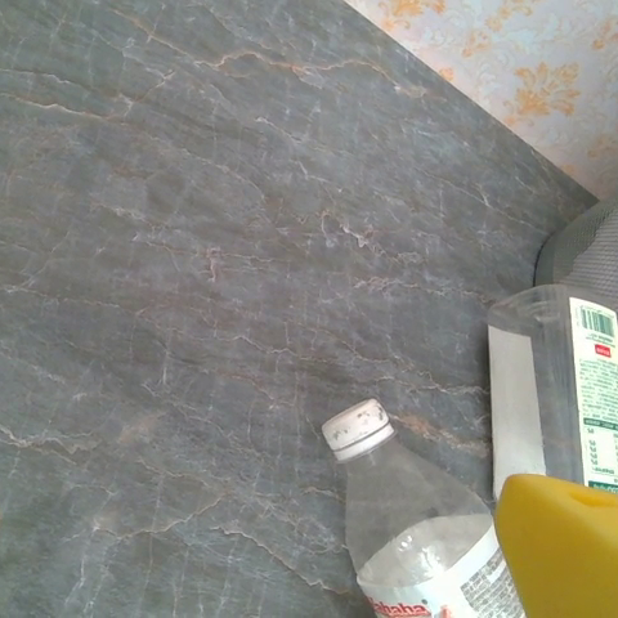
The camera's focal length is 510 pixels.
If the image were rotated by two quarter turns, would the white label near <612, 469> sit on the right or left?
A) right
B) left
B) left
If someone blew on the white-capped bottle near <422, 546> from the side facing away from the middle of the photo, which way would it drift in the image, left or right?
A) left
B) right
A) left
If someone named the wrong side of the white-capped bottle near <422, 546> for the white label near <612, 469> from the camera's view, which side would a correction say: right or left?
A) left
B) right
B) right
